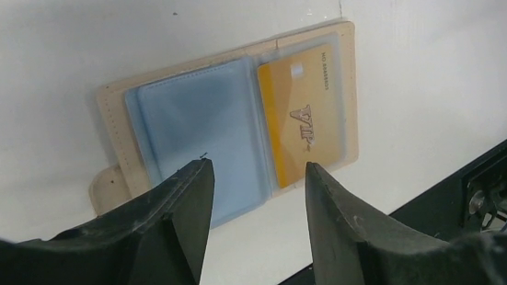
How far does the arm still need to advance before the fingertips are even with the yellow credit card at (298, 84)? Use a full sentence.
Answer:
To be level with the yellow credit card at (298, 84), the gripper must still advance 8.0 cm.
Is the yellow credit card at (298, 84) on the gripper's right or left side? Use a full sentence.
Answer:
From the hand's current position, the yellow credit card at (298, 84) is to the right.
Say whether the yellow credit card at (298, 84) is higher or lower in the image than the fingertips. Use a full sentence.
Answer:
In the image, the yellow credit card at (298, 84) appears higher than the fingertips.
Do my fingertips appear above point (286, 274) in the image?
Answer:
Yes.
